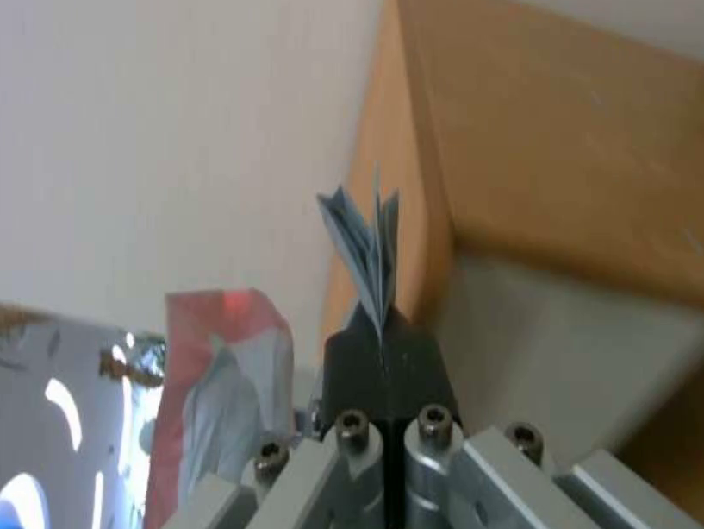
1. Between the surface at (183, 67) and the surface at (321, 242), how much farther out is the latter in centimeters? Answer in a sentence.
The distance from the camera to the surface at (321, 242) exceeds that to the surface at (183, 67) by 12.2 centimeters.
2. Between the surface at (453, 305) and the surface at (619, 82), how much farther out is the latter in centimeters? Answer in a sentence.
The distance from the camera to the surface at (619, 82) exceeds that to the surface at (453, 305) by 16.7 centimeters.
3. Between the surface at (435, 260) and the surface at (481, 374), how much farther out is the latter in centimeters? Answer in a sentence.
The distance from the camera to the surface at (481, 374) exceeds that to the surface at (435, 260) by 3.2 centimeters.
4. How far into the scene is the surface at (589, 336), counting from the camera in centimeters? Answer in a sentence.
In camera coordinates, the surface at (589, 336) has a depth of 19.9 centimeters.
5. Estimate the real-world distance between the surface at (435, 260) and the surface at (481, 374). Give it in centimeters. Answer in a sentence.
The surface at (481, 374) lies at a distance from the surface at (435, 260) of about 6.0 centimeters.
